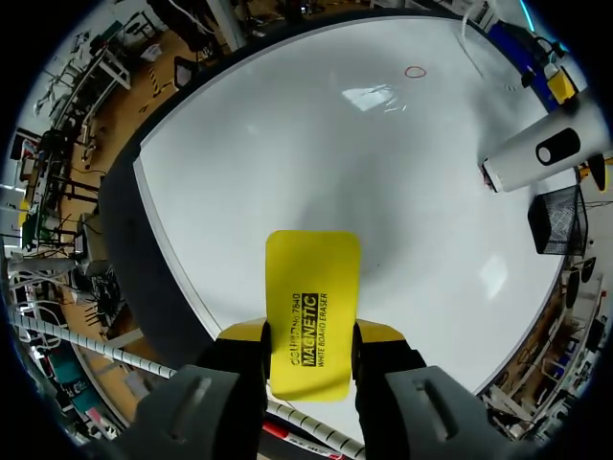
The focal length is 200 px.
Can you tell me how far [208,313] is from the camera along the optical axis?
0.174 m

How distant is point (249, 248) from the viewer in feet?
0.575

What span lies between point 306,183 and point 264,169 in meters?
0.042

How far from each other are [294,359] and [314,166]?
0.153m

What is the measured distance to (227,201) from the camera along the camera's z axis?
179 mm

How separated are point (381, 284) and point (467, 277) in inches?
4.02

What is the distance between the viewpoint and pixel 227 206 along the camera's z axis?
0.585 feet

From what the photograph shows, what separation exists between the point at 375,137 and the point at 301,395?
0.215 metres

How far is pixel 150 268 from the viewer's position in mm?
183

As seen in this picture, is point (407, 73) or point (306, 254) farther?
point (407, 73)

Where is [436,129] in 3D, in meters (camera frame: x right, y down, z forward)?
(0.139, -0.117, 0.171)

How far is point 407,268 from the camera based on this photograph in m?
0.167

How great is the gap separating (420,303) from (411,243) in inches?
2.30

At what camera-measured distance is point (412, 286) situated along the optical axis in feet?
0.543

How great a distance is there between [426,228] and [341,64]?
0.216 meters

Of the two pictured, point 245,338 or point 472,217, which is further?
point 472,217

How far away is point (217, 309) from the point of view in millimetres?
174

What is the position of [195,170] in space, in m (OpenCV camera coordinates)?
(-0.123, -0.069, 0.183)

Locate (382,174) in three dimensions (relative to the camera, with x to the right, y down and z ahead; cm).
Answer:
(6.5, -5.5, 17.2)

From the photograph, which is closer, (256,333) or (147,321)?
(256,333)

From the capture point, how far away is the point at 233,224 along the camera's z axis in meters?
0.177
